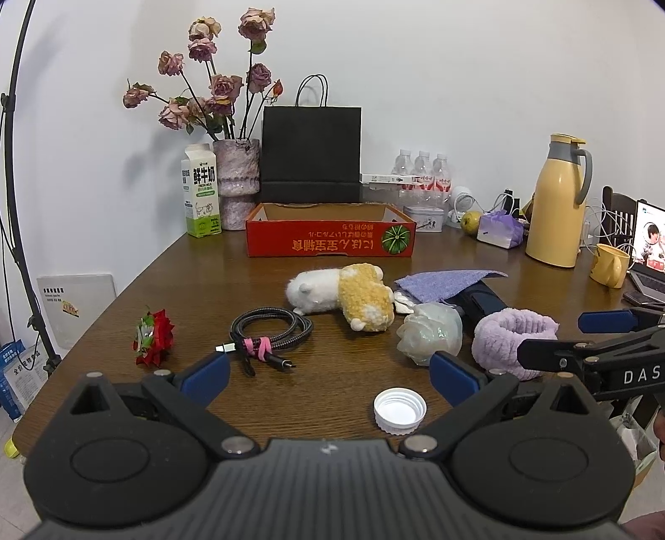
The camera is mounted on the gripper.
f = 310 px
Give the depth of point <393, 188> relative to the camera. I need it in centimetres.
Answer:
about 80.0 cm
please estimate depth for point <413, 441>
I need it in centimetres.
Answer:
about 6.0 cm
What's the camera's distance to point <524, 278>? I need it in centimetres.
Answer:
about 53.0 cm
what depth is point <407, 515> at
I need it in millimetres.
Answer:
about 39 mm
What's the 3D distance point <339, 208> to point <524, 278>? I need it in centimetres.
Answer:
about 47.6 cm
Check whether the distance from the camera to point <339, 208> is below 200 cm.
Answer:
yep
